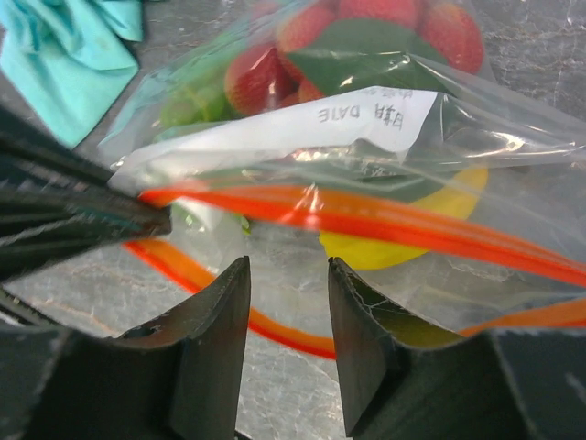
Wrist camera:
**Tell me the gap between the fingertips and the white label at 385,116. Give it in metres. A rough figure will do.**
0.07

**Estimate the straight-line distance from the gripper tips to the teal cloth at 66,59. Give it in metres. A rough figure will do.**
0.26

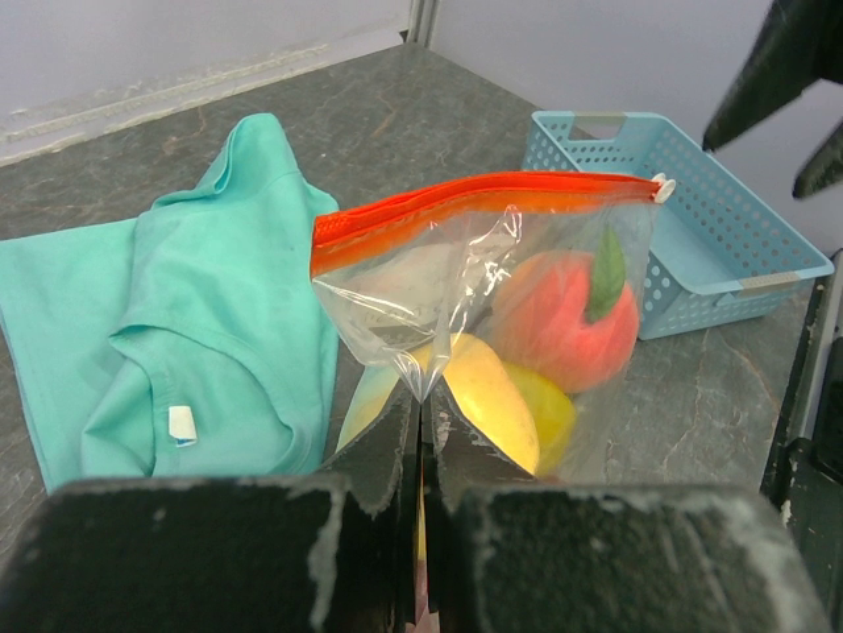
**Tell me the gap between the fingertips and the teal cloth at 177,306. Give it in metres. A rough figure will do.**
0.29

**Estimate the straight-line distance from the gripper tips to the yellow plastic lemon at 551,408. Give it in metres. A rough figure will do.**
0.12

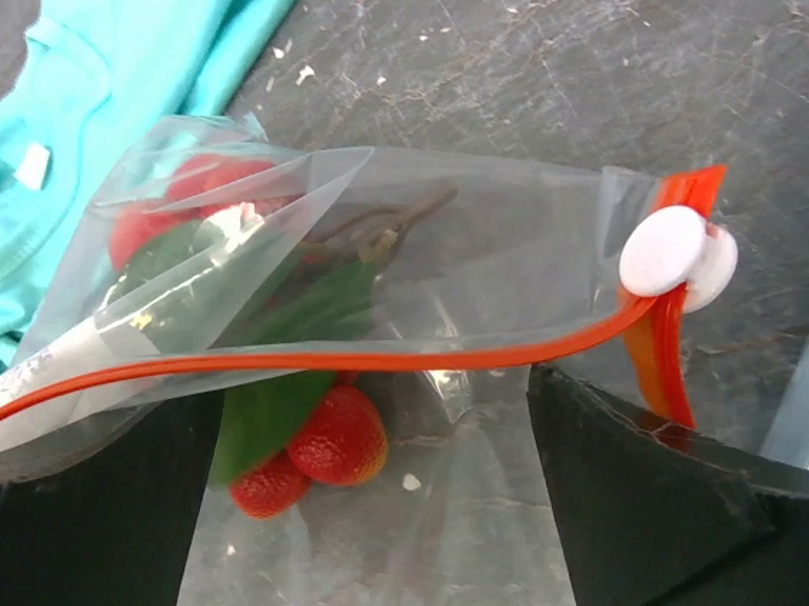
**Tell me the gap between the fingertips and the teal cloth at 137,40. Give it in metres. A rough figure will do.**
0.27

